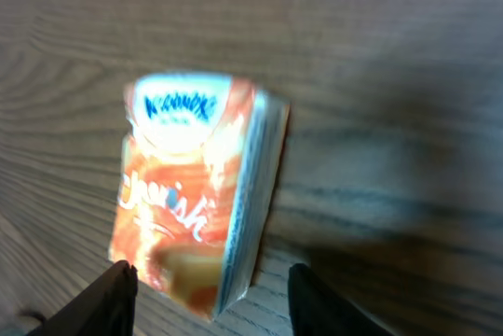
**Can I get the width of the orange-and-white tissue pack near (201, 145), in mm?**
Roughly 54 mm.

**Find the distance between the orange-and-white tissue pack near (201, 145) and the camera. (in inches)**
3.6 in or so.

